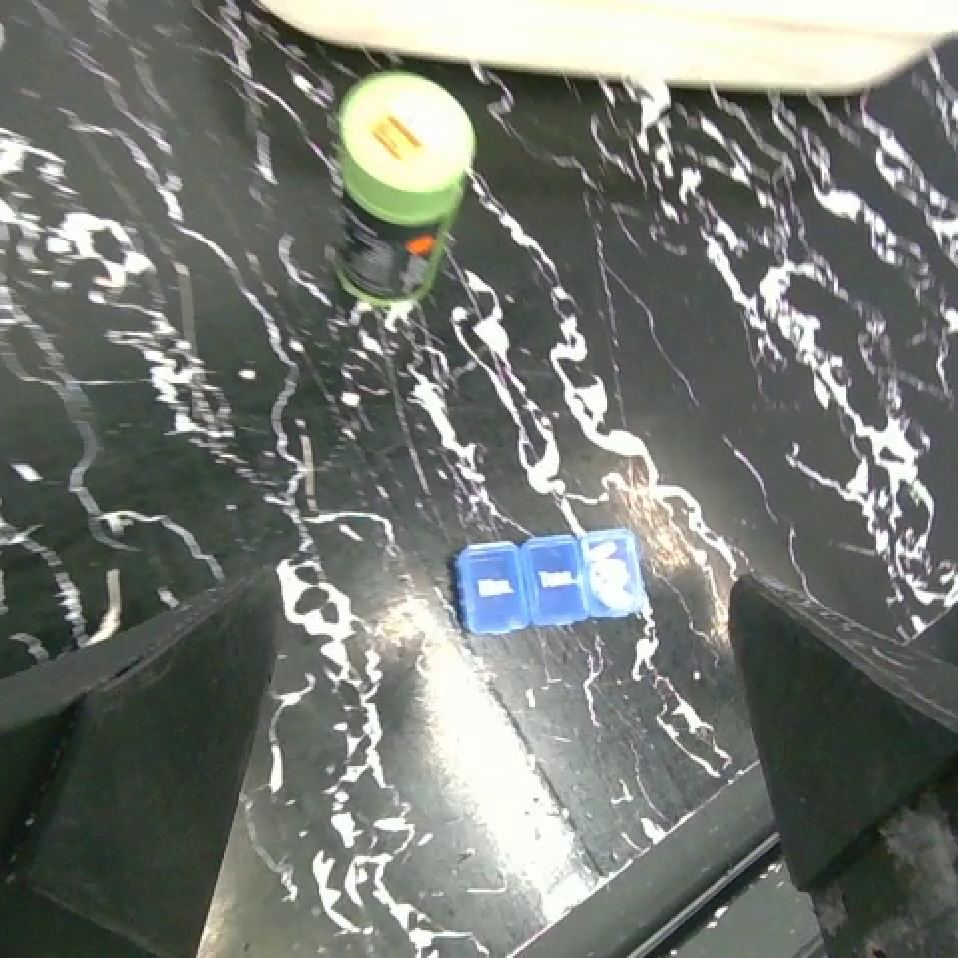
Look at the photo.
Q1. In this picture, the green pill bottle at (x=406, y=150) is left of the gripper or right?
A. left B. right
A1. A

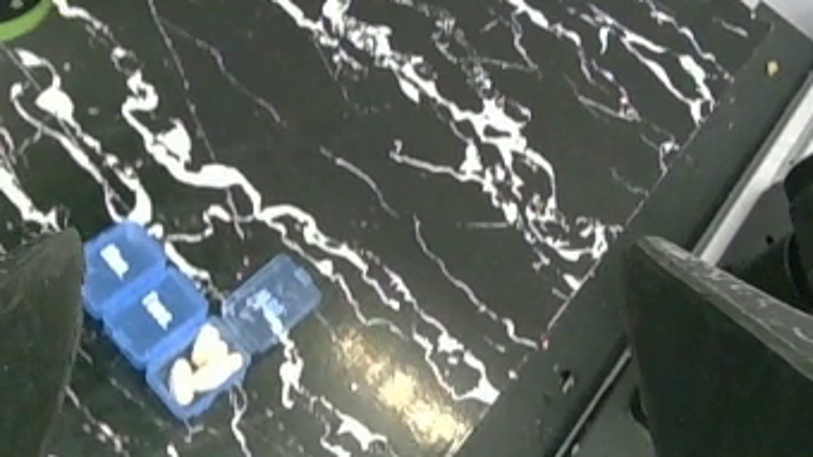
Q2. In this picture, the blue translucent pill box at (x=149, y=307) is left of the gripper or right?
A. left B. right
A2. A

